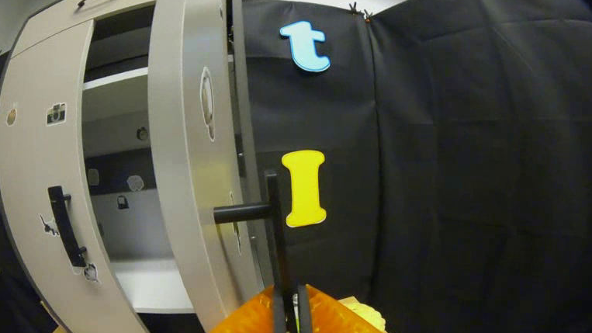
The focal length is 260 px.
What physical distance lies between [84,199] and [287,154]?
447mm

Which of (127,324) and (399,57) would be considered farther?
(399,57)

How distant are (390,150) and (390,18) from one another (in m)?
0.488

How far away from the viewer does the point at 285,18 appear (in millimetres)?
552

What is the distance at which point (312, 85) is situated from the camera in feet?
1.922

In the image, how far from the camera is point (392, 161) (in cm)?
65.3

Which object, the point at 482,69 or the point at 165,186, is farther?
the point at 482,69

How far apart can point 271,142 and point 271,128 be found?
0.119 ft

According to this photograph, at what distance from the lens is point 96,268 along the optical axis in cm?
17.0

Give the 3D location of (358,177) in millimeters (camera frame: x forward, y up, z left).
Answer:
(654, -32, -170)

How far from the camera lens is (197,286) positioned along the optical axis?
0.317ft

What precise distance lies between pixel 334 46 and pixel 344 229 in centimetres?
56.8

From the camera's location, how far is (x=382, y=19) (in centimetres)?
63.4

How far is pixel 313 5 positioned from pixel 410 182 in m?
0.633

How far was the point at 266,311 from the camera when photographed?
0.098m

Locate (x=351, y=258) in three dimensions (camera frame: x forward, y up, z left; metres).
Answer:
(0.663, -0.299, -0.162)

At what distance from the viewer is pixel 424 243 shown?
1.986 ft

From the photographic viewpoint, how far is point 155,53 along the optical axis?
85 millimetres

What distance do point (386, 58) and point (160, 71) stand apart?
71.5 centimetres

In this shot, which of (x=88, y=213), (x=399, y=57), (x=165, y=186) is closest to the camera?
(x=165, y=186)

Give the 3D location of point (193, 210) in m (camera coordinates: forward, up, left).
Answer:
(0.095, -0.020, 0.042)

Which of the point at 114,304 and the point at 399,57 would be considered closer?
the point at 114,304

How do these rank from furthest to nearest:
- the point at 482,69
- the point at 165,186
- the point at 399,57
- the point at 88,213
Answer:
the point at 399,57 > the point at 482,69 > the point at 88,213 > the point at 165,186
